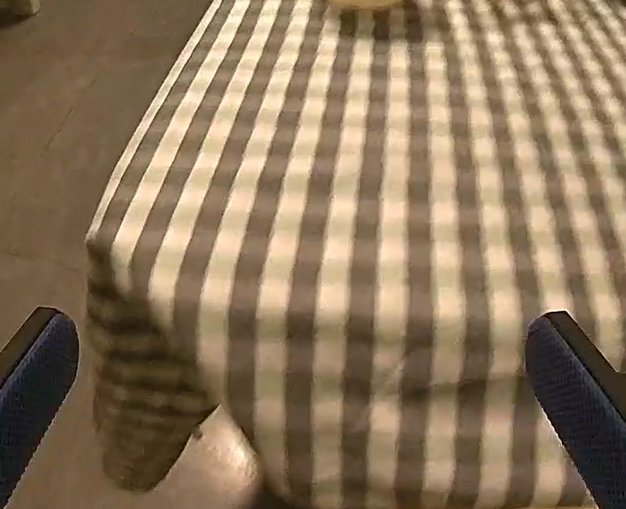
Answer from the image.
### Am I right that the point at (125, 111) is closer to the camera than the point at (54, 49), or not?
yes

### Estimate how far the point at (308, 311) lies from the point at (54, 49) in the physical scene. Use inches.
I get 51.7in.

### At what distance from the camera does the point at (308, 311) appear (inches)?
6.8in, roughly.

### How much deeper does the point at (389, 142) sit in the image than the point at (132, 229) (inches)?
1.2in more distance.

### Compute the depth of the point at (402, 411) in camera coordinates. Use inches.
I'd say 6.8in.

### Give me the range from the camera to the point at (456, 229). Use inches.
Depth: 7.5in.

